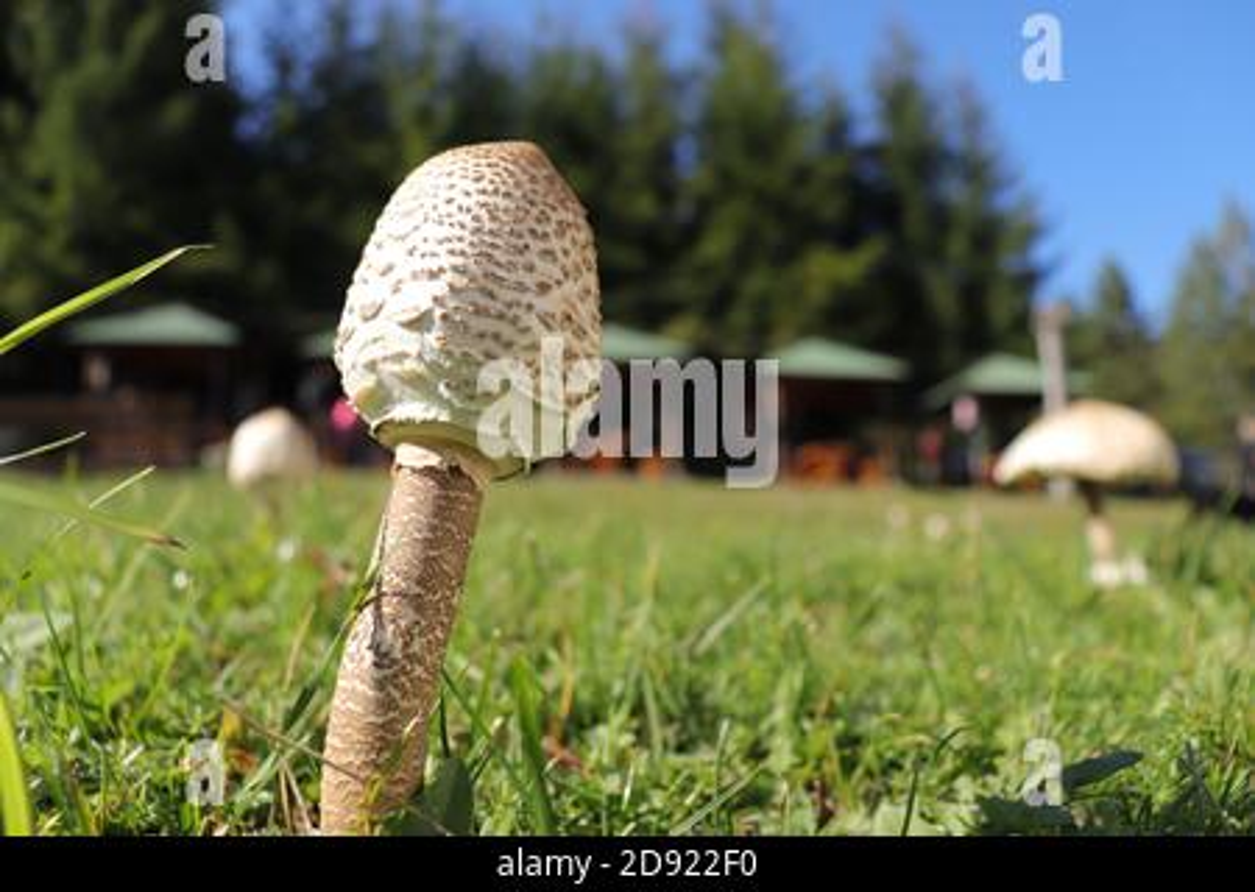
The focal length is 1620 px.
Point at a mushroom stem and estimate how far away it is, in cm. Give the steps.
Location: (397, 648)
Opposite edges: (350, 832), (447, 461)
Apparent size = √((447 − 350)² + (832 − 461)²) = 383 px
Real size ≈ 9.4 cm
Depth = focal length × real size / apparent size = 1620 × 9.4 / 383 = 39.8 cm
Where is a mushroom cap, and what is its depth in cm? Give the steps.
Location: (472, 305)
Opposite edges: (442, 444), (511, 143)
Apparent size = √((511 − 442)² + (444 − 143)²) = 309 px
Real size ≈ 7.6 cm
Depth = focal length × real size / apparent size = 1620 × 7.6 / 309 = 39.8 cm
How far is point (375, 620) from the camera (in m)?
0.397
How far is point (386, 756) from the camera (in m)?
0.393
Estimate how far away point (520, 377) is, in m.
0.395
